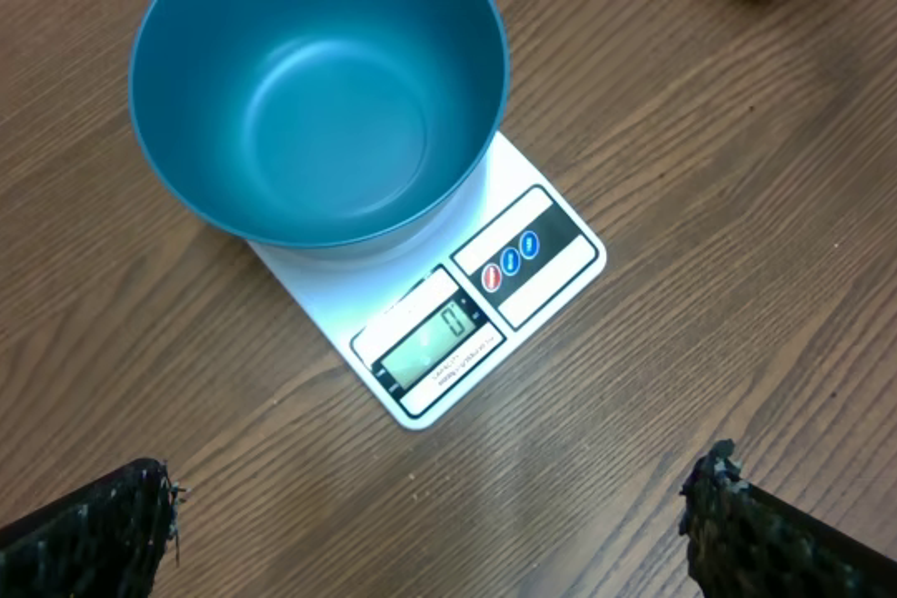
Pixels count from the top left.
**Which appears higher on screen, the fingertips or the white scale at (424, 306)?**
The white scale at (424, 306).

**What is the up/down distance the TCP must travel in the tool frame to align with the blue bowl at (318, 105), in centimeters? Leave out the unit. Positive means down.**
-3.8

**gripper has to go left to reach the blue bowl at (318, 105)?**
Yes.

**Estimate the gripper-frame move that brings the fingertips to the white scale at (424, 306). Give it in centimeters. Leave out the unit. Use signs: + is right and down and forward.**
(-0.6, 6.1, 19.4)

